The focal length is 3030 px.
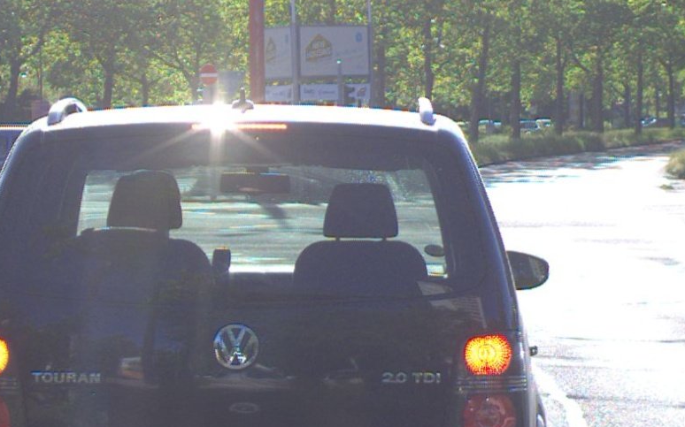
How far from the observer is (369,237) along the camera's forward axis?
8067 mm

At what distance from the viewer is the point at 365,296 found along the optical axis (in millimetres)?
7977

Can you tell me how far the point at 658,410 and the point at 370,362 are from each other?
9553mm

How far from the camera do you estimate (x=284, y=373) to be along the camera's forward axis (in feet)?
26.2

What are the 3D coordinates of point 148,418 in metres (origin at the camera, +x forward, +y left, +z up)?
(7.76, 0.50, -0.52)

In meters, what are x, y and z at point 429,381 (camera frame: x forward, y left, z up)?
(8.02, -0.23, -0.44)

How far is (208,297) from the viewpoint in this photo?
383 inches

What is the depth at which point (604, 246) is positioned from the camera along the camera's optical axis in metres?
42.1

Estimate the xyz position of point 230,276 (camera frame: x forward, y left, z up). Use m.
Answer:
(9.79, 0.36, -0.20)

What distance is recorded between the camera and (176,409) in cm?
808

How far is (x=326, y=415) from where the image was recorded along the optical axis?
317 inches

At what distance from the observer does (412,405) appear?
26.2 feet

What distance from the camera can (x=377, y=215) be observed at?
8.49 meters

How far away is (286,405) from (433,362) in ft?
1.34

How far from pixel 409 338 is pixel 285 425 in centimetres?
40
